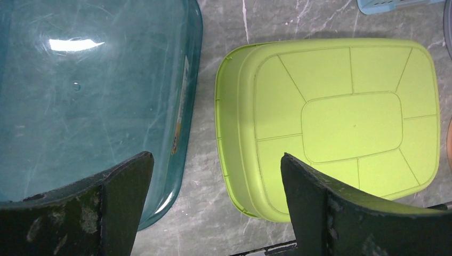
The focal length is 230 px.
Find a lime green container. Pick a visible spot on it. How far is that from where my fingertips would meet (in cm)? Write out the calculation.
Where the fingertips would meet: pixel (215, 156), depth ≈ 14.9 cm
Lime green container: pixel (328, 101), depth ≈ 30.4 cm
Ahead = object depth - fingertip depth = 30.4 - 14.9 = 15.5 cm
Right of the fingertips ≈ 14.3 cm
Down from the fingertips ≈ -5.5 cm
Straight-line distance = √(ahead² + right² + down²) = √(15.5² + 14.3² + (-5.5)²) = 21.8 cm
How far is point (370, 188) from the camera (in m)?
0.325
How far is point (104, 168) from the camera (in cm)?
32.0
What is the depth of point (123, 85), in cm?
32.1
